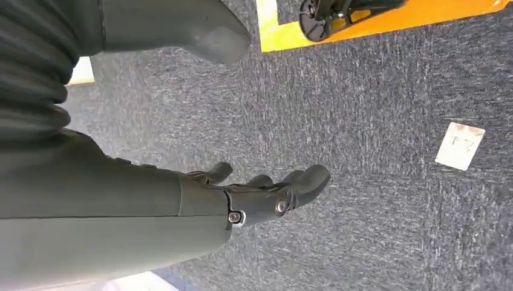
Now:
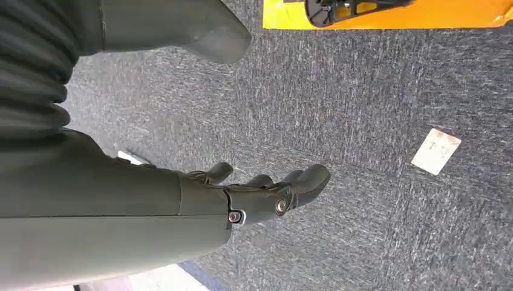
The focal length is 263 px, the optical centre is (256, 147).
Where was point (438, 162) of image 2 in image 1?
[464, 156]
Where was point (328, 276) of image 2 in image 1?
out of view
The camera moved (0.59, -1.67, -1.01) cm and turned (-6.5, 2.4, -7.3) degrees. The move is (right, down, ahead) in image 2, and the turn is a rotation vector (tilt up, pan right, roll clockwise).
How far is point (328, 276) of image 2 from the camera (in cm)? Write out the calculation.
Match in image 1: out of view, so can't triangulate
Estimated depth ≈ 58.3 cm
